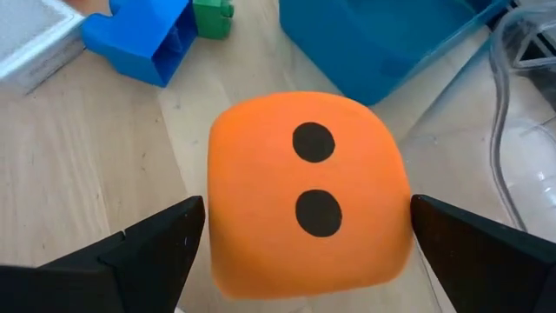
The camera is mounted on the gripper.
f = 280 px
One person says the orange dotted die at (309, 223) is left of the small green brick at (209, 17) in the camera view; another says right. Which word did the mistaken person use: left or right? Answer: left
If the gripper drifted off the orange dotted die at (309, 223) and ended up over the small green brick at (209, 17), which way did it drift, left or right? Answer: left
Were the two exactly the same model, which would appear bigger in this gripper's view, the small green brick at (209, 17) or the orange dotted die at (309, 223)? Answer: the orange dotted die
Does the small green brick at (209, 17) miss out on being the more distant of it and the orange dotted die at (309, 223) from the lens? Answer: no
